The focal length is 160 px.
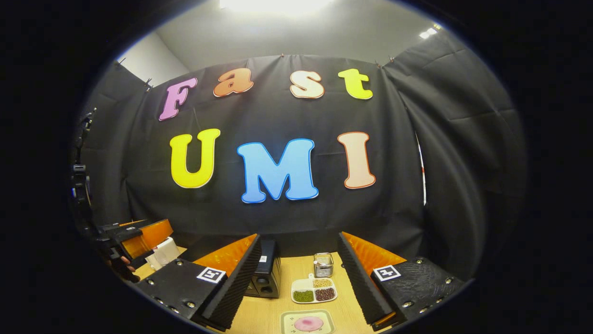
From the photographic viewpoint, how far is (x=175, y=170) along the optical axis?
58.6 centimetres

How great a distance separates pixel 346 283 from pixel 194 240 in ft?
2.54

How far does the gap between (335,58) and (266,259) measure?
127.3cm

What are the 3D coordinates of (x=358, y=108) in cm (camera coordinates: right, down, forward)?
(32.8, -35.2, 70.9)

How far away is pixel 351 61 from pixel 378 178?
0.90 meters

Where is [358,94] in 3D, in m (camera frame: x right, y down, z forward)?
(0.347, -0.466, 0.720)

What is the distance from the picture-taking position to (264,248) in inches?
18.71

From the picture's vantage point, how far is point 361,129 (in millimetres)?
697

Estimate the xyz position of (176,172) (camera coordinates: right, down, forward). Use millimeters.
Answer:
(-600, 24, 586)

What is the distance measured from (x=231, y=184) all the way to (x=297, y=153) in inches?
13.12

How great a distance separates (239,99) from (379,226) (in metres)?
1.04

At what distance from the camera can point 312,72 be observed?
722 mm

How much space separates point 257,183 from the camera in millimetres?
641

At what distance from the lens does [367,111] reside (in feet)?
2.33

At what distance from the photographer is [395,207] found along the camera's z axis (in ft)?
2.15

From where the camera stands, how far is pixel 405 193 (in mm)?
646

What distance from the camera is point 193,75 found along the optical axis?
2.035 ft

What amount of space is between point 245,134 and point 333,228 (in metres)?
0.65
